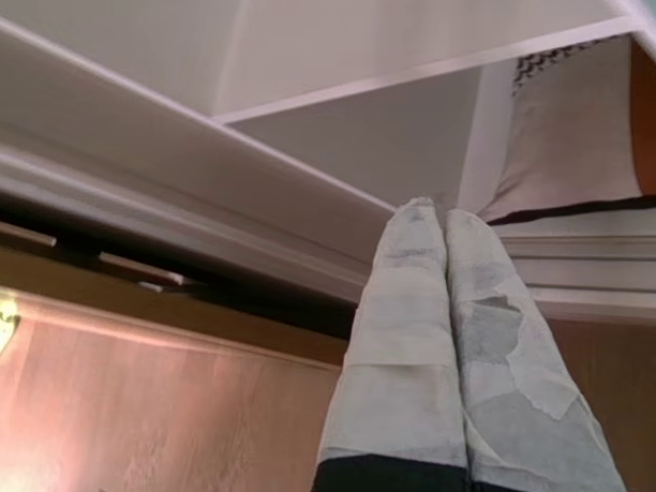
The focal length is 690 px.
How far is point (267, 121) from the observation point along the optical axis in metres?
0.861

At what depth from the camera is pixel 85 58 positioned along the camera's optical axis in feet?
2.391

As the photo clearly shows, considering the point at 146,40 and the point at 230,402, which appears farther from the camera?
the point at 230,402

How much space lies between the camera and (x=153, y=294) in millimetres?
915

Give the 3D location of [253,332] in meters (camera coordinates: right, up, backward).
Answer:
(-0.107, -0.125, -0.999)

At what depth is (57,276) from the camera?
841mm

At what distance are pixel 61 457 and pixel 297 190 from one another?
57.61 inches

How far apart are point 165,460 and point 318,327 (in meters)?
0.658

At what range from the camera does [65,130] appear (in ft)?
2.392

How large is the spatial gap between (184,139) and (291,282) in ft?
1.084

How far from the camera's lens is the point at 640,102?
0.754m

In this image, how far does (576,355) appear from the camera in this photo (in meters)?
0.951

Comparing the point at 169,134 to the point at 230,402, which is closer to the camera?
the point at 169,134

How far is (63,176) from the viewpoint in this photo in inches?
28.94

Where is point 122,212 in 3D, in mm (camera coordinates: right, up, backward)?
(-239, 38, -824)

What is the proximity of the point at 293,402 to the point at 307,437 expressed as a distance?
0.085 metres

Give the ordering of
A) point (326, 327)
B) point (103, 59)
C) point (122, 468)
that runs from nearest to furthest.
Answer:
point (103, 59)
point (326, 327)
point (122, 468)

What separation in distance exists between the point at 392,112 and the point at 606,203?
33.0 cm

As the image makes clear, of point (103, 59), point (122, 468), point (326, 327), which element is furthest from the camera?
point (122, 468)

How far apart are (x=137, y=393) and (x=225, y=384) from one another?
366 mm

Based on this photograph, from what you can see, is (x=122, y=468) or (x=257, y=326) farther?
(x=122, y=468)

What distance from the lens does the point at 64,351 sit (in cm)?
213.4

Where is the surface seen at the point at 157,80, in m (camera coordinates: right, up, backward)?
(-0.186, 0.179, -0.773)
